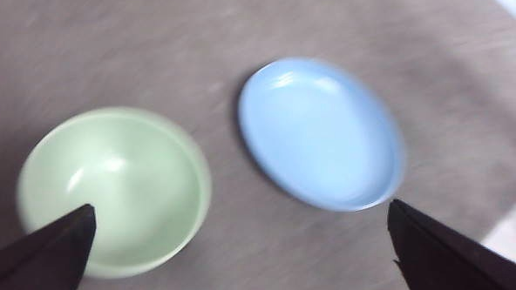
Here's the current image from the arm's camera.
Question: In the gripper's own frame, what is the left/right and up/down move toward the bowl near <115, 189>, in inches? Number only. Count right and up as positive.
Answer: [-4.5, -4.4]

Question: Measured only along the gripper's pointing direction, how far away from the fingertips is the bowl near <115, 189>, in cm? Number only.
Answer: 20.4

